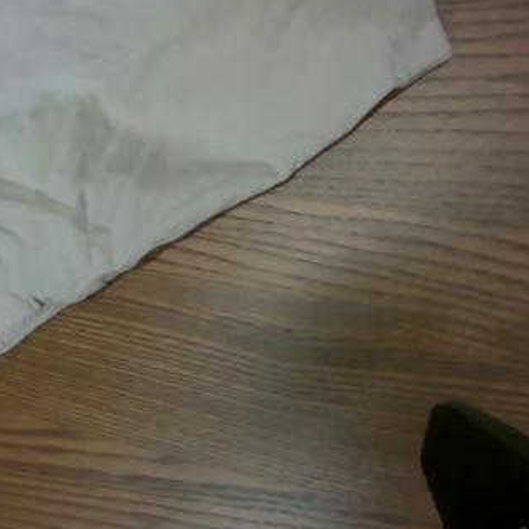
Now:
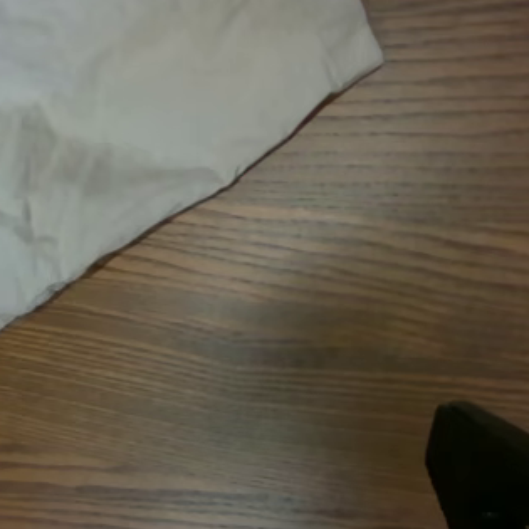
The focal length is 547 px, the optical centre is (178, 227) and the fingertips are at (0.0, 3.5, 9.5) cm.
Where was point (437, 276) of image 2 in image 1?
[501, 280]
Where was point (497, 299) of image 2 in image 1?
out of view
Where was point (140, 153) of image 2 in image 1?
[196, 146]
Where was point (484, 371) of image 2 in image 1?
out of view
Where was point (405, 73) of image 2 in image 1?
[474, 68]
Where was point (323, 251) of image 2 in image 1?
[380, 249]
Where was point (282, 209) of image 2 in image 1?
[340, 206]
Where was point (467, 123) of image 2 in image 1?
out of view
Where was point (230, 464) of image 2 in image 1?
[277, 461]
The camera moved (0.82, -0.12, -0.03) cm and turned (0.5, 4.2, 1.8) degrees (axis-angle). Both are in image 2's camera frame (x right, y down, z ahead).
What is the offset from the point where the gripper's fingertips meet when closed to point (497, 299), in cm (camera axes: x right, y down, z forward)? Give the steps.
In image 1: out of view, so can't triangulate
Depth by eye ≈ 28.2 cm
Right of the camera ≈ 16.7 cm
Down from the camera ≈ 3.7 cm
Offset = (right, down, depth) - fingertips = (16.7, 3.7, 28.2) - (0.0, 3.5, 9.5) = (16.7, 0.2, 18.7) cm
If I closed now, would that point be between the fingertips? no
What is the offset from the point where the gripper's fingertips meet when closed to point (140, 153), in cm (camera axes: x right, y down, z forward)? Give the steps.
In image 1: (196, 146)
Lens distortion: small, but there's too little parallax to triangulate reliably
Depth by eye ≈ 33.2 cm
Right of the camera = (x - centre x) × depth / focal length = (140 - 178) × 33.2 / 547 = -2.3 cm
Down from the camera = (y - centre y) × depth / focal length = (153 - 227) × 33.2 / 547 = -4.5 cm
Offset = (right, down, depth) - fingertips = (-2.3, -4.5, 33.2) - (0.0, 3.5, 9.5) = (-2.3, -8.0, 23.7) cm
If I closed now, would that point be between the fingertips? no
